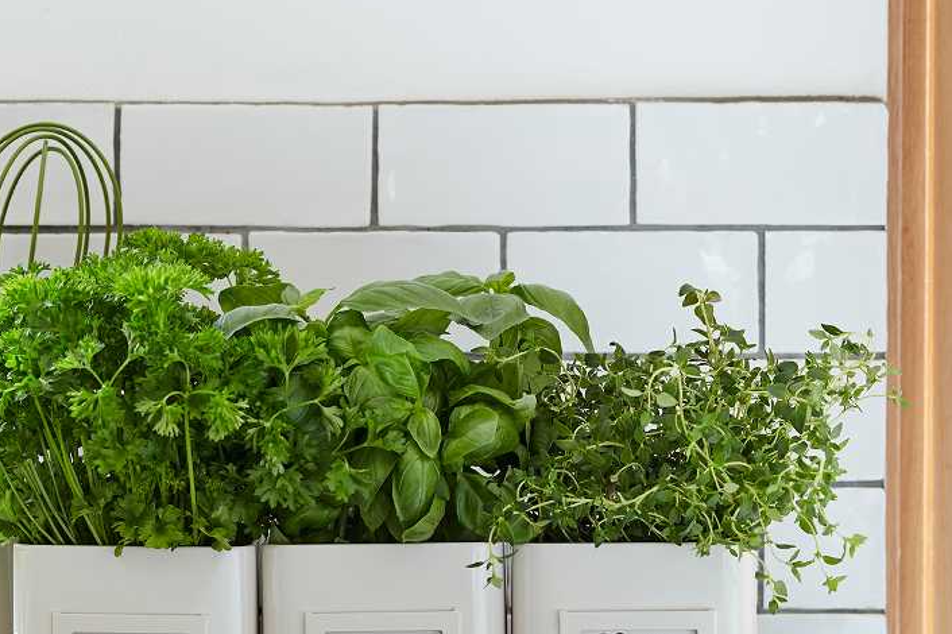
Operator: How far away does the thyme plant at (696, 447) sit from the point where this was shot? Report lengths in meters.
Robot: approx. 1.004 m
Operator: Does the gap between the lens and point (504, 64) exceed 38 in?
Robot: yes
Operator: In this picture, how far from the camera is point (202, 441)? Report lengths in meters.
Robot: approx. 0.998 m
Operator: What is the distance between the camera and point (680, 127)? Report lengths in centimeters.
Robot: approx. 125.5 cm
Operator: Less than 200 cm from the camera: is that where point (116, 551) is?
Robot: yes
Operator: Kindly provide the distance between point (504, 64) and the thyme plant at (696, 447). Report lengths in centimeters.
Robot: approx. 35.6 cm
